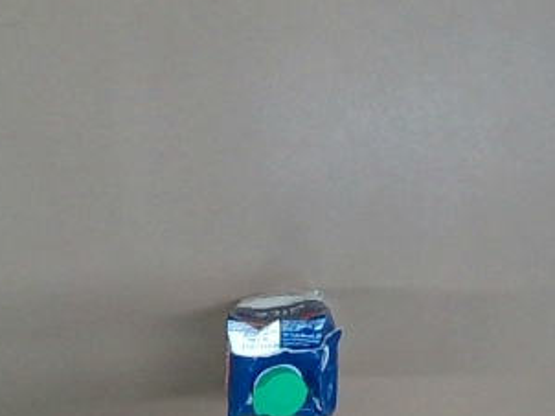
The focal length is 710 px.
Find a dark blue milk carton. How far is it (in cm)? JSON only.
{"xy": [283, 334], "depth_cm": 44.4}
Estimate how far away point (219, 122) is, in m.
0.621
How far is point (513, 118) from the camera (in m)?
0.624
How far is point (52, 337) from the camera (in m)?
0.639
